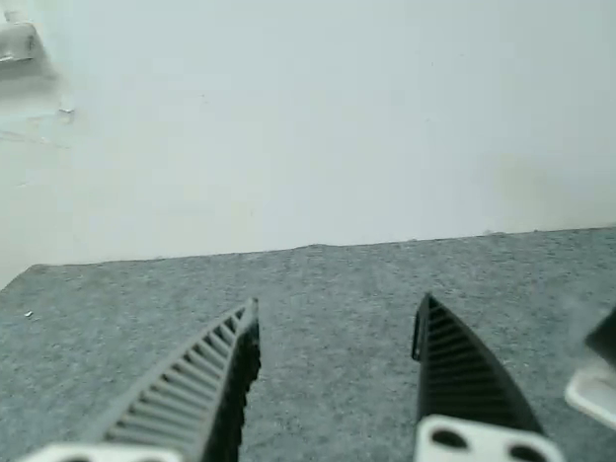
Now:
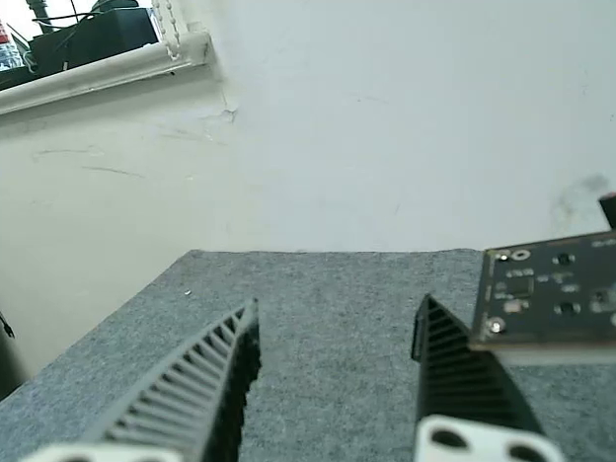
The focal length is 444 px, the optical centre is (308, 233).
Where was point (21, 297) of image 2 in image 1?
out of view
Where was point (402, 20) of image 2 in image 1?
[241, 24]
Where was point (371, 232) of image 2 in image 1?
[230, 233]
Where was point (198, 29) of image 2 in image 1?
[20, 19]
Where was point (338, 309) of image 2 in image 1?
[197, 315]
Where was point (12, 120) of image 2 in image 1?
out of view
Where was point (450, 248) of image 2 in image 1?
[305, 245]
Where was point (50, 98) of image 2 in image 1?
out of view
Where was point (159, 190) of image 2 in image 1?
out of view
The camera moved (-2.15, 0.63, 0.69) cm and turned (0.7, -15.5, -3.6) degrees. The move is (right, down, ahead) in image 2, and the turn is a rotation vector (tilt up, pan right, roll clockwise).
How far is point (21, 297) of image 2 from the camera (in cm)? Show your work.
Match in image 1: out of view, so can't triangulate
Depth by eye ≈ 89.8 cm
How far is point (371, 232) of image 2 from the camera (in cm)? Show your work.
Match in image 1: (230, 233)
Lens distortion: small
With the camera's turn undone = (230, 233) rotated by (-0.7, 15.5, 3.6) degrees = (351, 237)
Disparity in x = 351 − 371 = -20 px
Pixels from centre = 351 − 308 = 43 px
Depth = (focal length × move right − pixels from centre × move ahead) ÷ disparity = (444 × (-2.15) − 43 × 0.69) ÷ (-20) = (-954.6 − 29.67) ÷ (-20) = -984.27 ÷ (-20) = 49.2 cm
